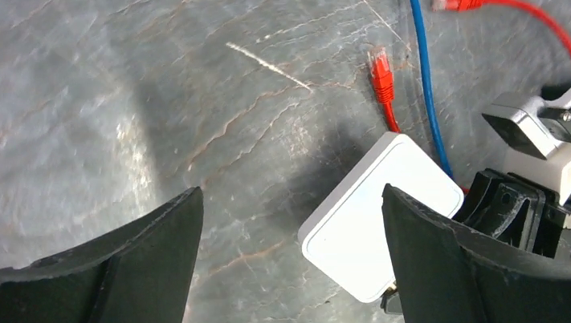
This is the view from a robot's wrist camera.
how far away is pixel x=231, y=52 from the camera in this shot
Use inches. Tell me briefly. From where the picture was taken, pixel x=231, y=52 is about 9.1 in away.
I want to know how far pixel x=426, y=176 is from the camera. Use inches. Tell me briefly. Pixel x=426, y=176 sits 8.9 in from the camera.
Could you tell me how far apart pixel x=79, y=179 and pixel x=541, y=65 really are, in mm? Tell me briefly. The actual distance between pixel x=79, y=179 and pixel x=541, y=65 is close to 390 mm.
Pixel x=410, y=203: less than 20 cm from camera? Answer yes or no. Yes.
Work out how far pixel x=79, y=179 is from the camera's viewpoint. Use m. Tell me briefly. Pixel x=79, y=179 lies at roughly 0.221 m from the camera.
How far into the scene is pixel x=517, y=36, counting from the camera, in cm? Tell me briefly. The camera sees pixel x=517, y=36 at a depth of 29.6 cm.
